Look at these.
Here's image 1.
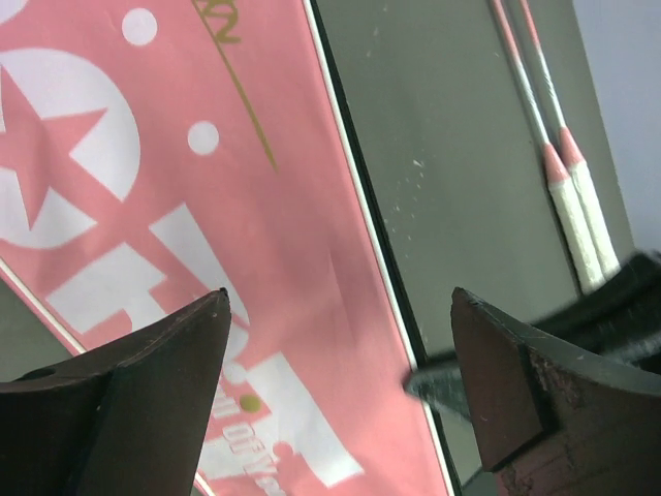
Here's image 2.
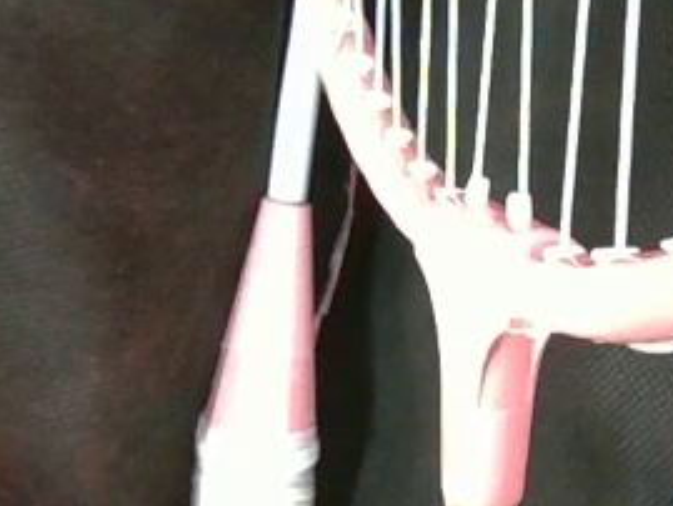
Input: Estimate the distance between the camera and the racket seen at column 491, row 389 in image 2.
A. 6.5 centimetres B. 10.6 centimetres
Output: B
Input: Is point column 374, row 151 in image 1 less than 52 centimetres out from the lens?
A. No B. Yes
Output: B
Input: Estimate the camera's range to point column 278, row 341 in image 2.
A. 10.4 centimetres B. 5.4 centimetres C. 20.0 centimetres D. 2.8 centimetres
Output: C
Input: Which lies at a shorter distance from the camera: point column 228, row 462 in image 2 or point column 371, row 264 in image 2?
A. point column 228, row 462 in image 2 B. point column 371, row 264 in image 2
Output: A
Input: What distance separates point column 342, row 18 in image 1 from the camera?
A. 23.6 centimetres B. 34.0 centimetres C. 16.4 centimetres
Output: B
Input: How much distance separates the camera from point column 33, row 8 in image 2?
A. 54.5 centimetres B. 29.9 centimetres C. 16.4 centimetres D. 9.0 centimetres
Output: C
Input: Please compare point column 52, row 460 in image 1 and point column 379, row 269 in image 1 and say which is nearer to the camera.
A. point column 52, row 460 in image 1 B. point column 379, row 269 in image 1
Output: A
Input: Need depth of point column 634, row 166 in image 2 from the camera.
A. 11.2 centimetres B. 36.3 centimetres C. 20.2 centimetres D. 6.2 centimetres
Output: C
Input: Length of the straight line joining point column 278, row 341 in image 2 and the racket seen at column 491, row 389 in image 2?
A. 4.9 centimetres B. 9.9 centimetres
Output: B
